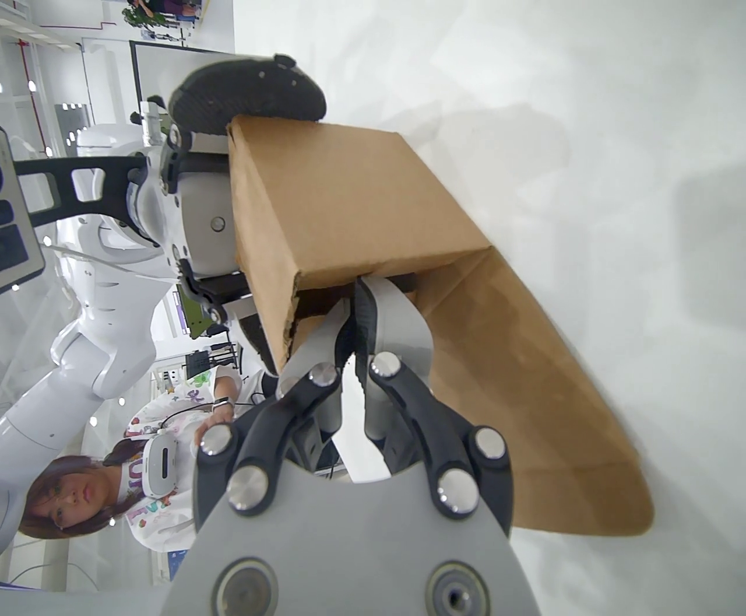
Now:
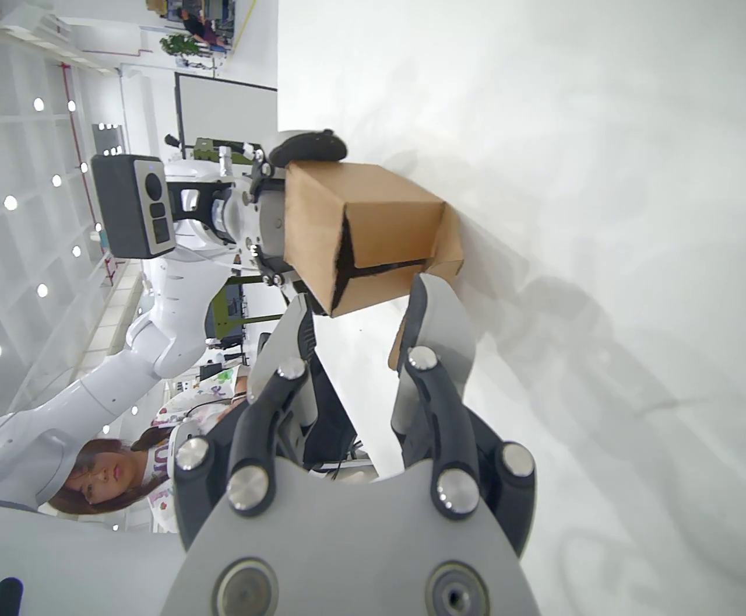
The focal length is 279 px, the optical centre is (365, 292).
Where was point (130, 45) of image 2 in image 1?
[92, 18]
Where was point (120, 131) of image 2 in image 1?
[85, 111]
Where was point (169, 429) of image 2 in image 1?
[142, 442]
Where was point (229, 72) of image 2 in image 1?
[199, 43]
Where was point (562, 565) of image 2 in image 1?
out of view
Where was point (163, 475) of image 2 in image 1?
[139, 492]
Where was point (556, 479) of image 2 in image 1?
out of view
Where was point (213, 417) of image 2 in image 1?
[192, 427]
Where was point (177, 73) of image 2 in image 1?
[133, 41]
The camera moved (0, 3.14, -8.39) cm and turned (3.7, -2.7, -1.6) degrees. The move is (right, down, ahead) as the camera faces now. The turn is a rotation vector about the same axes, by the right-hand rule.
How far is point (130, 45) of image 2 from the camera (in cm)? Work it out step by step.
In image 1: (92, 18)
Lens distortion: too large to triangulate
Depth ≈ 425.5 cm
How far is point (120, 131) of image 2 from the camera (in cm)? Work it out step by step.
In image 1: (85, 111)
Lens distortion: too large to triangulate
Depth ≈ 498.9 cm
